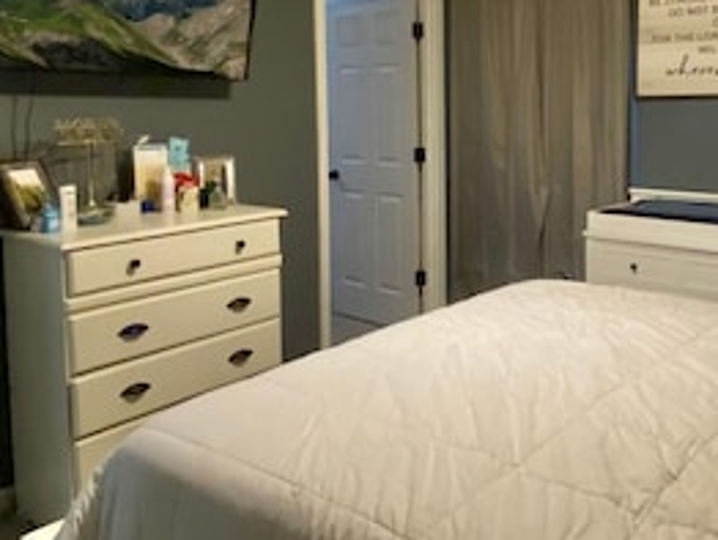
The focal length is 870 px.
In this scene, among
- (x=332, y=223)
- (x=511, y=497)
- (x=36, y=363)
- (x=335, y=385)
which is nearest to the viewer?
(x=511, y=497)

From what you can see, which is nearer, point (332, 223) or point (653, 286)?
point (653, 286)

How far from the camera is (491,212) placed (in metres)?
4.55

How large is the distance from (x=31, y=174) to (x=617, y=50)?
2.51 meters

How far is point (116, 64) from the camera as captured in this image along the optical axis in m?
3.42

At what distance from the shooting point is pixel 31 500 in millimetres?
3248

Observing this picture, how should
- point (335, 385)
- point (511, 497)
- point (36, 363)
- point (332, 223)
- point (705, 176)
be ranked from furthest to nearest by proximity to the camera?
point (332, 223), point (705, 176), point (36, 363), point (335, 385), point (511, 497)

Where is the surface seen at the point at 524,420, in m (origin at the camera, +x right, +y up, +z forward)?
(0.32, -0.29, 1.63)

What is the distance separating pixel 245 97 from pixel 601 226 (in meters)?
1.66

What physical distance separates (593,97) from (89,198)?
2.26m

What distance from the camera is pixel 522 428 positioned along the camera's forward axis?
5.22 ft

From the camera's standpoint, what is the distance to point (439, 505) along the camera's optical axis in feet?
4.29

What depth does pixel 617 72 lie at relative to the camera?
12.9 ft

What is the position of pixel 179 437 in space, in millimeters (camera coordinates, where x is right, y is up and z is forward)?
(-306, -297, 1641)

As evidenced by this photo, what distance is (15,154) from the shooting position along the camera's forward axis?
330cm

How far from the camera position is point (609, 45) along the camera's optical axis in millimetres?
3968

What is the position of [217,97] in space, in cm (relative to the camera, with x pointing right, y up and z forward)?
(-57, 74, 387)

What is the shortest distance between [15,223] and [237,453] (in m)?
1.95

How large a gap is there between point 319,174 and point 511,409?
2729 mm

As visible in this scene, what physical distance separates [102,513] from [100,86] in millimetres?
2213

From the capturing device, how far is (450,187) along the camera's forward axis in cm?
478

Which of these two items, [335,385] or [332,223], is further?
[332,223]

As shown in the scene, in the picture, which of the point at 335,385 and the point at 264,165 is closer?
the point at 335,385
